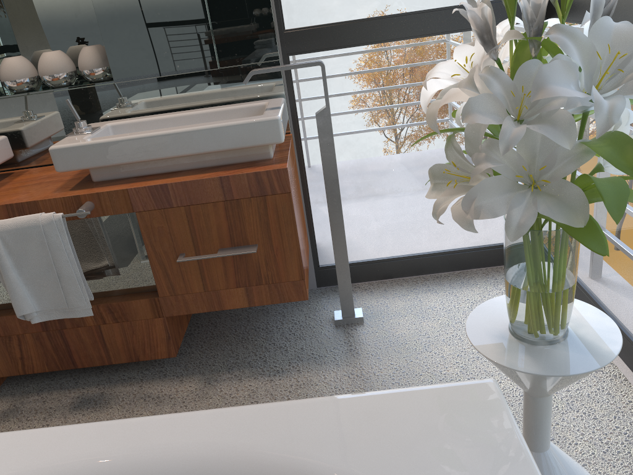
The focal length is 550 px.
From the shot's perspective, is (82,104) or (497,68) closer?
(497,68)

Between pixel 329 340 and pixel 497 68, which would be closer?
pixel 497 68

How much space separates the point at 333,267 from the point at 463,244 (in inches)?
189

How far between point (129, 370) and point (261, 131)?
1037 millimetres

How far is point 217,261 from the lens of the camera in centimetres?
184

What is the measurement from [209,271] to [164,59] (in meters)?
0.80

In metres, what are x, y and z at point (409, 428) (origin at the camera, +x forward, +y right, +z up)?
(0.92, 0.16, -0.33)

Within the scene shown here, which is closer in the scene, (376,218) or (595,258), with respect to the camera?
(595,258)

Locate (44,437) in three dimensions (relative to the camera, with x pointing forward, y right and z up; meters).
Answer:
(1.02, -0.51, -0.38)

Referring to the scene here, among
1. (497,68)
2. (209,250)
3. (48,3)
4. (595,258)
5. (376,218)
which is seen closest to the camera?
(497,68)

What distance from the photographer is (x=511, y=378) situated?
115 centimetres

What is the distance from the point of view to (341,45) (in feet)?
6.66

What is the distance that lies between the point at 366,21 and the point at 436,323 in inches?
45.1

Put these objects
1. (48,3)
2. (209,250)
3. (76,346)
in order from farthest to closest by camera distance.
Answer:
(48,3) → (76,346) → (209,250)

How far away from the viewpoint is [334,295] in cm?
235

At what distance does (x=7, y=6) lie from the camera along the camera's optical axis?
7.04ft

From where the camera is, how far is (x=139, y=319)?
6.31 feet

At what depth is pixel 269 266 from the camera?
1.85m

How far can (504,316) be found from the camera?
1.22m

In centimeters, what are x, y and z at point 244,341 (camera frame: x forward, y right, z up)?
(212, -28, -42)

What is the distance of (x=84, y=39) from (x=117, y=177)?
0.74 meters

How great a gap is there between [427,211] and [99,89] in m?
5.63

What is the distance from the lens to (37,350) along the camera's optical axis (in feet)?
6.47
